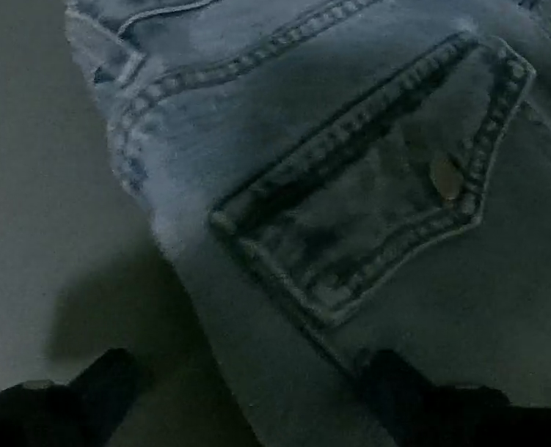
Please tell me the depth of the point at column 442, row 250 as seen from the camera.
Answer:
The camera is 18.0 centimeters from the point at column 442, row 250.
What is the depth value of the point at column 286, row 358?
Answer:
It's about 14.9 centimeters away.
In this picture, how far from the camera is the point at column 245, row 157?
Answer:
Estimated at 16.2 centimeters.
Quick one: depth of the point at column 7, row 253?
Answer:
It's 16.6 centimeters away.
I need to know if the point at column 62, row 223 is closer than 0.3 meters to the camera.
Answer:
yes
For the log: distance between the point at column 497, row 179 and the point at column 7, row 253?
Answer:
Roughly 17.9 centimeters in a straight line.
